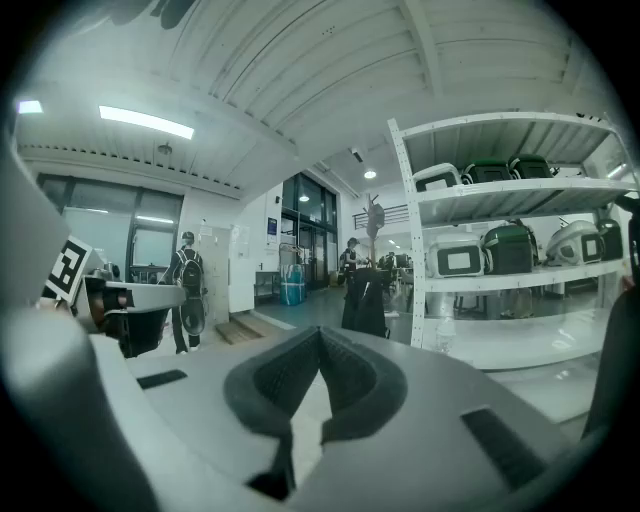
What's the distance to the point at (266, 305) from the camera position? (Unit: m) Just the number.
3.11
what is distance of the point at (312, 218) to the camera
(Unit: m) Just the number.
5.61
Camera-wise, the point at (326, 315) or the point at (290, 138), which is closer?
point at (290, 138)
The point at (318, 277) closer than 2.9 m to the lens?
nope
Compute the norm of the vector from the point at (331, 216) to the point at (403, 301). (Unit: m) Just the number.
4.74
